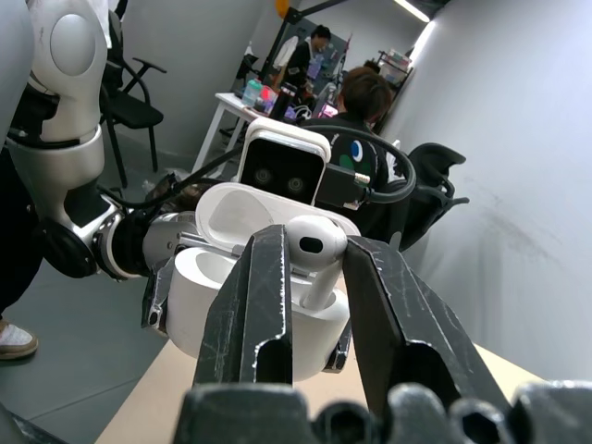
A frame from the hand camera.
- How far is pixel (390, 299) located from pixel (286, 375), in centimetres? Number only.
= 2.3
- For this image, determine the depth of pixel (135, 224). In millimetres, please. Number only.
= 316
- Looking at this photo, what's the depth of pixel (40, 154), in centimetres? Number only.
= 27.6
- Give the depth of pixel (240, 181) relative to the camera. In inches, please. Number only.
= 7.8
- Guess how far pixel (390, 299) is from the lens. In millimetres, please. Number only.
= 66
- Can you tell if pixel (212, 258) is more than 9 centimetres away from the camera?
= Yes.
